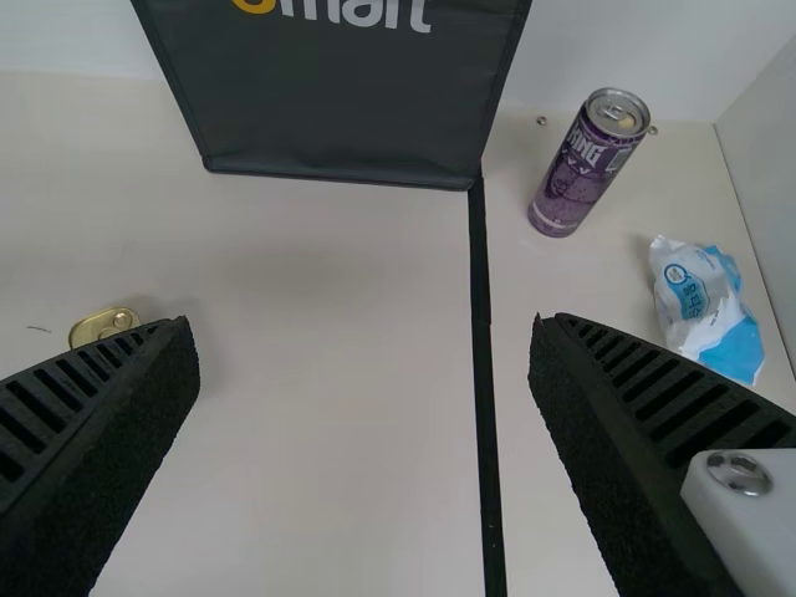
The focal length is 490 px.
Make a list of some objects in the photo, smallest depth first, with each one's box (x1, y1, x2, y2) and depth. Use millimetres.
1. purple beverage can: [527, 88, 650, 238], 398 mm
2. black fabric bag: [132, 0, 531, 189], 429 mm
3. blue and white packet: [649, 236, 764, 384], 433 mm

